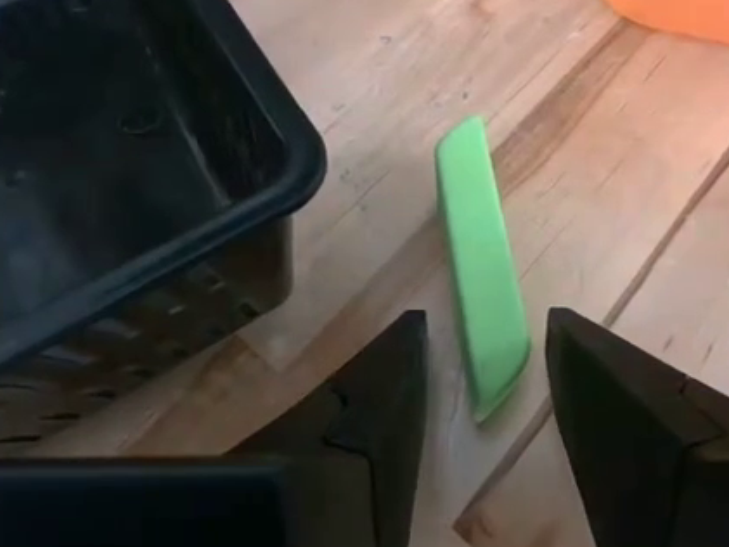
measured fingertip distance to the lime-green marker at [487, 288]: 16 millimeters
